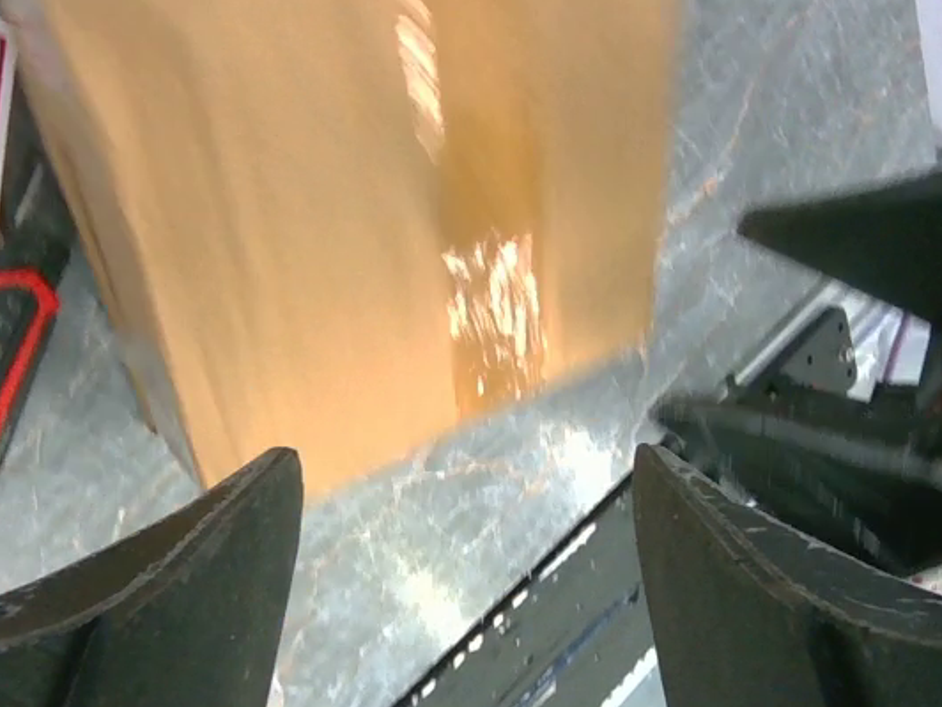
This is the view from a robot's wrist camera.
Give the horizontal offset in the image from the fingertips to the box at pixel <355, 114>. 3.0 centimetres left
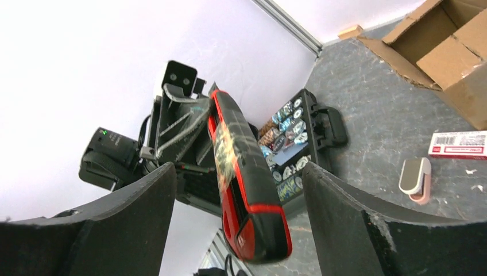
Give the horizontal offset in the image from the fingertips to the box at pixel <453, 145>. 30.7 centimetres right
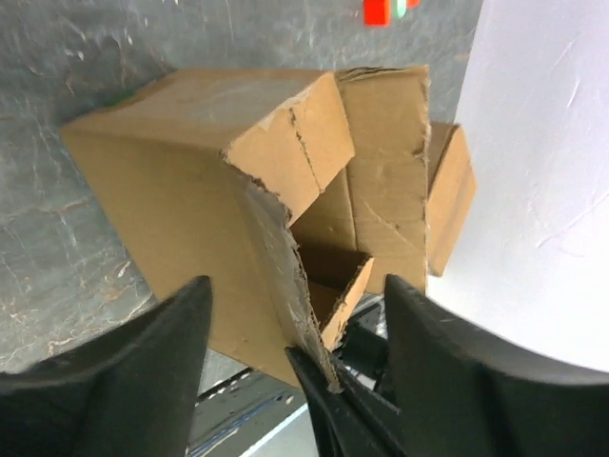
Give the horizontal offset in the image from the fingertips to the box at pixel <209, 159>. 3.4 centimetres left
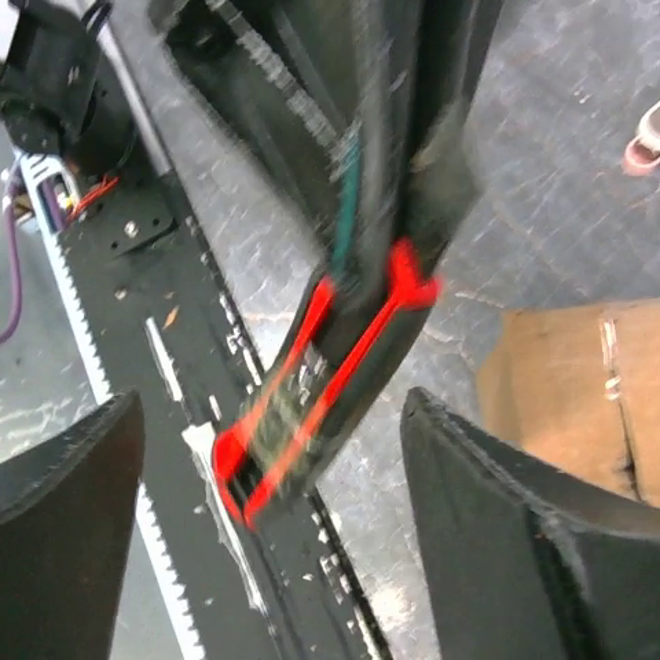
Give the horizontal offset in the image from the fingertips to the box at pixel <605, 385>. 12.8 centimetres right
